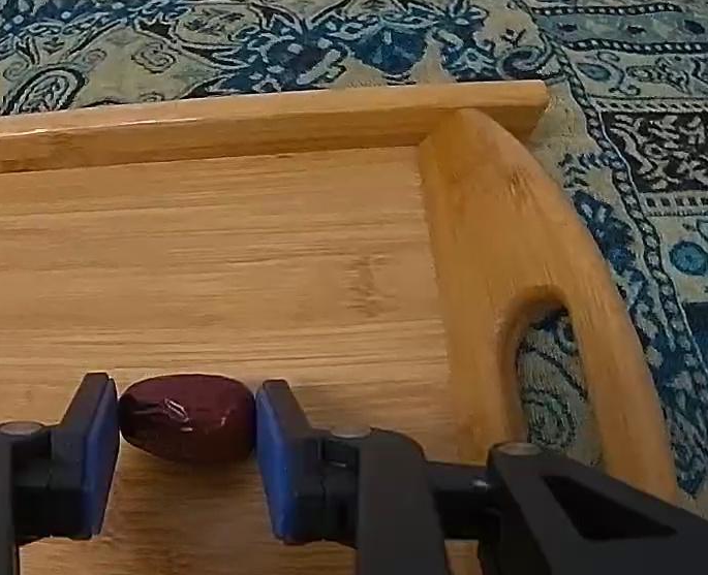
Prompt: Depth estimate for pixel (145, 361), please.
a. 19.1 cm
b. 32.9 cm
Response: a.

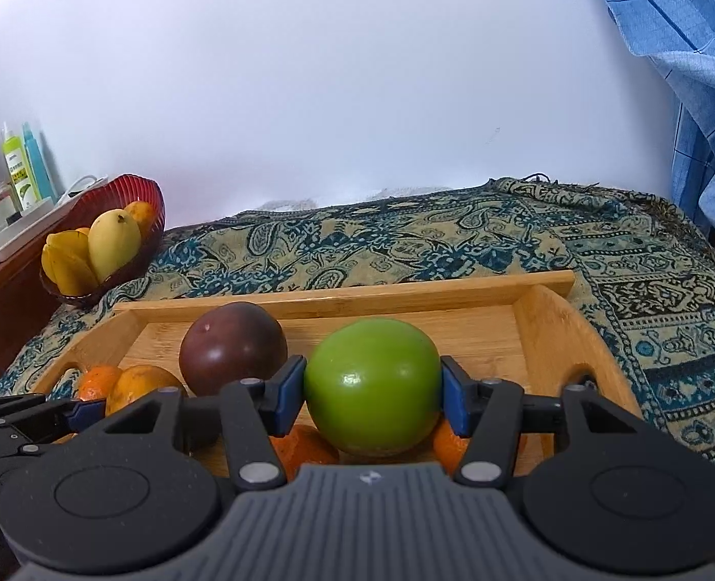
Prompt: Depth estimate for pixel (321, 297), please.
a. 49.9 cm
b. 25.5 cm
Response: b.

